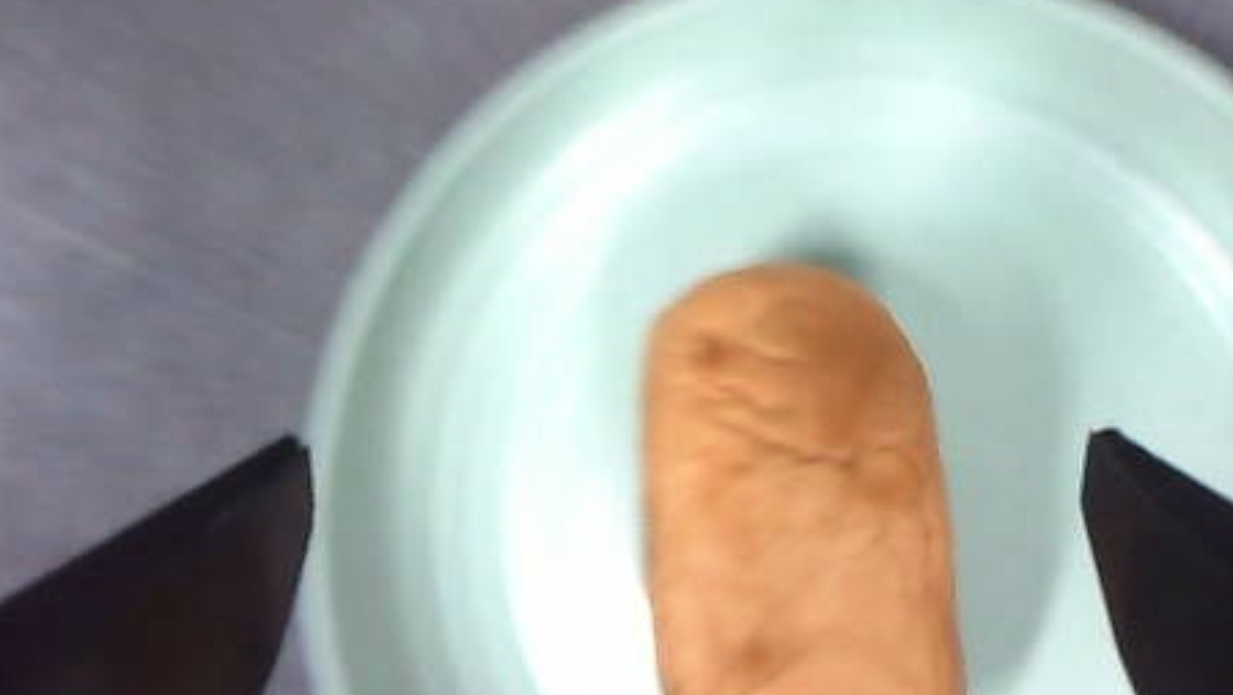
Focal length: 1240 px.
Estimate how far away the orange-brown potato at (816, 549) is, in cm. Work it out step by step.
Actual span ≈ 4.8 cm
Endpoints: (644, 564), (950, 538)
Apparent span = √((950 - 644)² + (564 - 538)²) = 307 px
Distance from the camera = focal length × actual span / apparent span = 1240 × 4.8 / 307 = 19.4 cm
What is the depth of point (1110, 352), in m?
0.230
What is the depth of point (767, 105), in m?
0.245
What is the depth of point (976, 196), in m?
0.240
